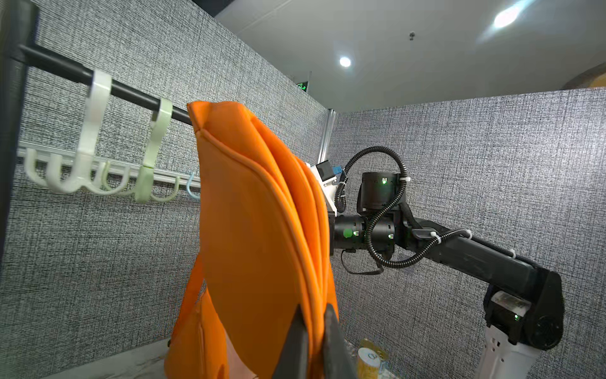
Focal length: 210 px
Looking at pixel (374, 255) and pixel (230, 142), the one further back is pixel (374, 255).
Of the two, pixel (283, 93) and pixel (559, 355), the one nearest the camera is pixel (559, 355).
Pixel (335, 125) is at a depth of 108 centimetres.
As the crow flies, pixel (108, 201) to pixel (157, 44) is 40 centimetres.
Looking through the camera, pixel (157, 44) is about 56 centimetres away.
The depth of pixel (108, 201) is 54 centimetres.
